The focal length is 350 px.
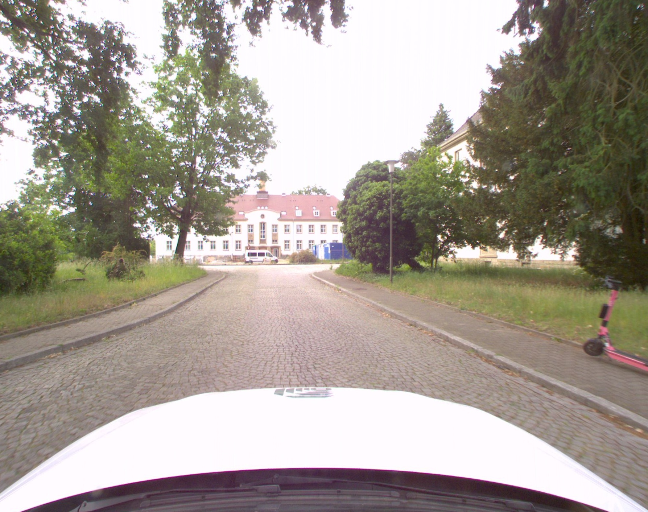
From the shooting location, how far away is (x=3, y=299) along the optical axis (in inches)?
399

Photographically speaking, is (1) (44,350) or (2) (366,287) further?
(2) (366,287)

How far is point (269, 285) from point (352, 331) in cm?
1052

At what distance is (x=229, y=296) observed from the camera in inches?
540

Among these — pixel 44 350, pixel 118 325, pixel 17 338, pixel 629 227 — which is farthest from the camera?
pixel 629 227

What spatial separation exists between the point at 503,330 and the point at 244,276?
2037 centimetres

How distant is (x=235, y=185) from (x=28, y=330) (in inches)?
979

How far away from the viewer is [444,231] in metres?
20.9

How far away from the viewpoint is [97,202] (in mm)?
31655

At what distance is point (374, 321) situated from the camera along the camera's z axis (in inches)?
335

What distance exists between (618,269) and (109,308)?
621 inches

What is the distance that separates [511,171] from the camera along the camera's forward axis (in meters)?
13.4

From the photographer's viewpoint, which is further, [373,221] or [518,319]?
[373,221]

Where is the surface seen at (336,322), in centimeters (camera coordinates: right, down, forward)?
(25, 149, 801)

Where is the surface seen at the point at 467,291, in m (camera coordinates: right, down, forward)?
(4.19, 1.04, 10.71)

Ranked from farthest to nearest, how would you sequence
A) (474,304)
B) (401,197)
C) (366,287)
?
(401,197) → (366,287) → (474,304)

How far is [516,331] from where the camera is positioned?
23.8ft

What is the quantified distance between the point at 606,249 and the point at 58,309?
15163 mm

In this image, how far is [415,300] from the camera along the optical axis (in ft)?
38.9

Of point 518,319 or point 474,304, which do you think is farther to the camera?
point 474,304

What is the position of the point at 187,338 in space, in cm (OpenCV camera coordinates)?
(-259, 154, 648)

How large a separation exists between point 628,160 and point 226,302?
462 inches

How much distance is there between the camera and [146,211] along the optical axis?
26.1 m
